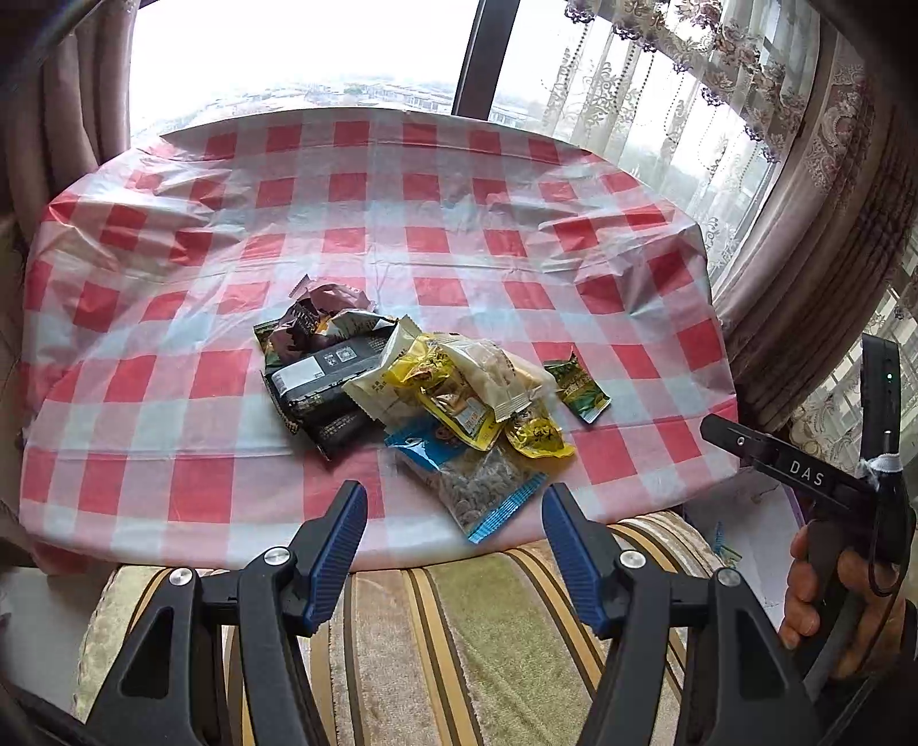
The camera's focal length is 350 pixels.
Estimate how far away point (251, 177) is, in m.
0.401
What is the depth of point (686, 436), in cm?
33.1
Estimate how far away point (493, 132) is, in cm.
48.9
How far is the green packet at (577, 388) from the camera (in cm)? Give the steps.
Actual size ≈ 6.7 cm
Edge pixels: (555, 360), (598, 416)
Apparent size = √((598 - 555)² + (416 - 360)²) = 71 px
Distance from the camera = focal length × actual size / apparent size = 350 × 6.7 / 71 = 33.0 cm
